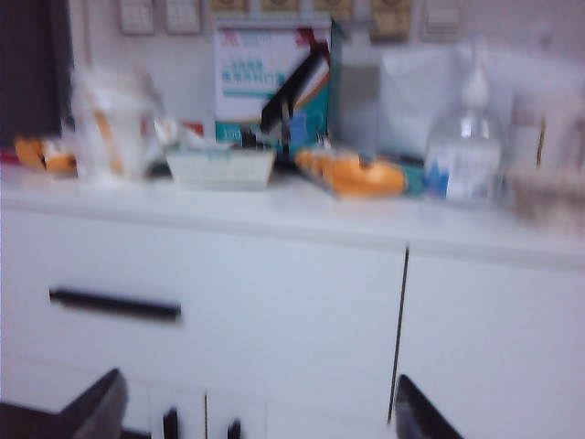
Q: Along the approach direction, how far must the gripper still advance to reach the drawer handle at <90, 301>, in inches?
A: Approx. 10.6 inches.
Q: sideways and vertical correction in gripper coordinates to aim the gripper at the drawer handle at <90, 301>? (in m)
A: Left 0.220 metres and down 0.229 metres.
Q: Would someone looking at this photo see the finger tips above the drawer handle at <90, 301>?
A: No.
